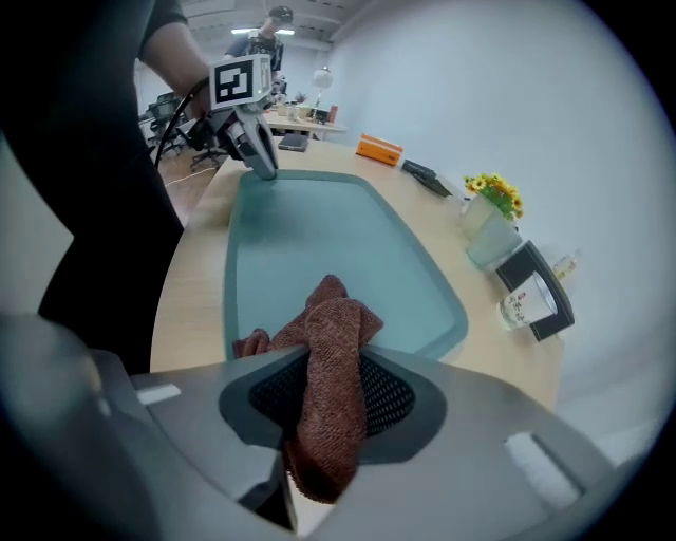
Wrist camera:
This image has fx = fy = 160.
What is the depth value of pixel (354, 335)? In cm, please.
9.6 cm

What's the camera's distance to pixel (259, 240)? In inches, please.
6.6 in

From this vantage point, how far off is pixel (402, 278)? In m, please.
0.186 m

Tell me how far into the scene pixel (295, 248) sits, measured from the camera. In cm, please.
17.2 cm

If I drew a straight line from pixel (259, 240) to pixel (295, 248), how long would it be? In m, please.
0.043 m

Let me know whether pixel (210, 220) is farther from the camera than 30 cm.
no

